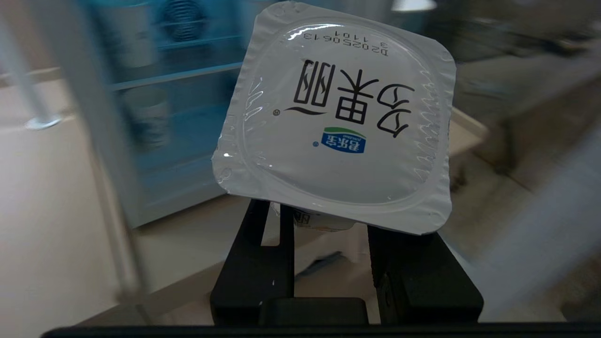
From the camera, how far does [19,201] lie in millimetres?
500

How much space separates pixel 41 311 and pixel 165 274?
0.478 ft

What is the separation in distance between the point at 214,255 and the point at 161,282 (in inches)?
3.16

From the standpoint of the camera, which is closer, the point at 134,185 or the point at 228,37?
the point at 134,185

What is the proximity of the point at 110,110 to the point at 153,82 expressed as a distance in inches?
4.34

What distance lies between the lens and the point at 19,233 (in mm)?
459

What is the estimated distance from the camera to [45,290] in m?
0.403

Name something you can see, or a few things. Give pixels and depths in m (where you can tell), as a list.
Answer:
- mini fridge (141, 108): 0.497 m
- cup (335, 117)

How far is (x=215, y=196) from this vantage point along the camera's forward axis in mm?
528

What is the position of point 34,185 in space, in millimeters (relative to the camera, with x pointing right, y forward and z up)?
(-463, 528, -28)

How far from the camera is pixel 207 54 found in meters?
0.549

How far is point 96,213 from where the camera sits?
497 mm

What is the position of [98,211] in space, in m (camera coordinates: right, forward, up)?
(-0.333, 0.500, -0.070)

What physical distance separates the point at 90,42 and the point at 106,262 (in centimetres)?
28.6

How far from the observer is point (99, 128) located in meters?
0.345

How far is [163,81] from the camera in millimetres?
450

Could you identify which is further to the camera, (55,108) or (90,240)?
(55,108)

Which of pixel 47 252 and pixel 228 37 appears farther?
pixel 228 37
